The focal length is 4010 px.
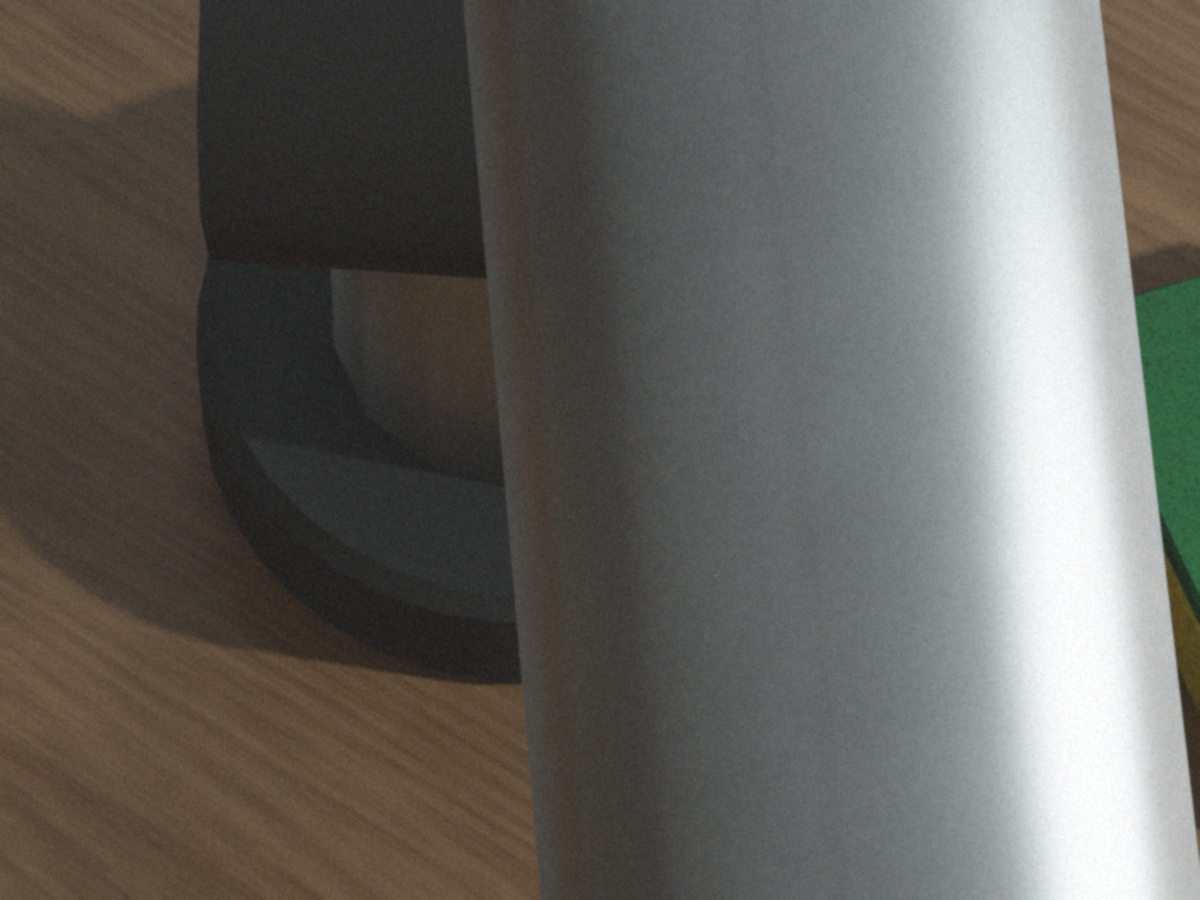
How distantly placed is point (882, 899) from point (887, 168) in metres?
0.084

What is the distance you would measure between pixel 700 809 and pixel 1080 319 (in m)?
0.074

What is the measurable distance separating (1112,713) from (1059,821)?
0.050 ft

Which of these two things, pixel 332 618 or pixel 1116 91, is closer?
pixel 332 618

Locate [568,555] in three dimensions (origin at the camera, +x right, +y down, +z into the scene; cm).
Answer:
(-0.4, 1.2, 47.3)

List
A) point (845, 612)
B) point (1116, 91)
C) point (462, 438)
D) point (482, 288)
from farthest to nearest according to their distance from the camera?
1. point (1116, 91)
2. point (462, 438)
3. point (482, 288)
4. point (845, 612)

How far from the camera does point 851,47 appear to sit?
46.6cm

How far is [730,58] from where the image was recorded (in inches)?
18.37

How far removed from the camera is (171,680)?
2.708ft

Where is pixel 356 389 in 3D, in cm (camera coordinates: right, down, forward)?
(-5.0, -1.2, 81.8)

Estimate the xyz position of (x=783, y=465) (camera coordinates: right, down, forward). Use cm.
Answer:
(2.1, 0.2, 45.7)

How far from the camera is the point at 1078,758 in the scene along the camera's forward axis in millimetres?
458

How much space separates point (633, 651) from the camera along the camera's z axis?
464 millimetres

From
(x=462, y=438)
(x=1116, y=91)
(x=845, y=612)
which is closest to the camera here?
(x=845, y=612)

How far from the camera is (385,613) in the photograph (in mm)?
809

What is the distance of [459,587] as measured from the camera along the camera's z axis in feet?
2.621

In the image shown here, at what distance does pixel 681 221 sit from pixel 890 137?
0.085 feet

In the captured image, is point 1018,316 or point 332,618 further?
point 332,618

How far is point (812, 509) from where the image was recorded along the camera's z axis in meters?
0.456

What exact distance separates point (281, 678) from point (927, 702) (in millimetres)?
388

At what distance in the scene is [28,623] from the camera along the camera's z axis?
0.831 m

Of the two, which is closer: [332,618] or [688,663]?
[688,663]

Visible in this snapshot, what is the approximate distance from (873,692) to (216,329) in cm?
39.3
